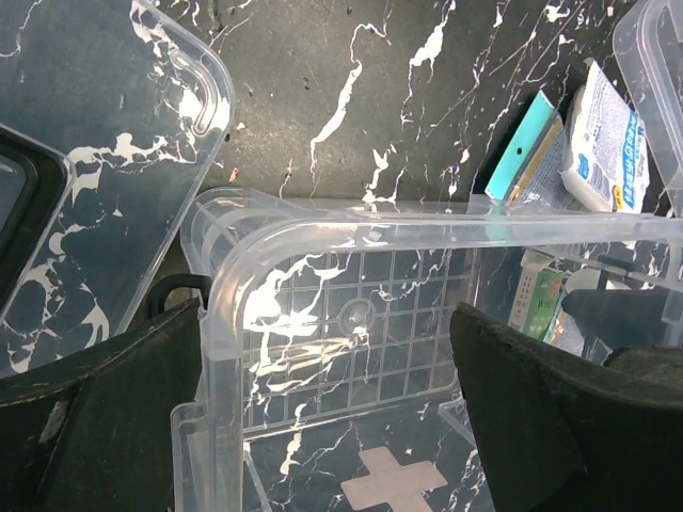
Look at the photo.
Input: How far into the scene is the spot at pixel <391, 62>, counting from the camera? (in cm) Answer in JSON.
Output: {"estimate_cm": 22.9}
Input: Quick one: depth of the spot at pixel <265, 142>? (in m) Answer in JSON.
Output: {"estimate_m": 0.211}
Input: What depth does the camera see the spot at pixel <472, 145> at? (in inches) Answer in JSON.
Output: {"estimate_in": 10.5}
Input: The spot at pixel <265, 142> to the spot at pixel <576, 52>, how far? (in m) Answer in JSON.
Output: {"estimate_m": 0.229}
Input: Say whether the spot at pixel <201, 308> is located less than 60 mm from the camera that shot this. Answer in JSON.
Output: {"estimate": false}
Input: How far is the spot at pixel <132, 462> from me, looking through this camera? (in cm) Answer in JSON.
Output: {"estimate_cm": 9.3}
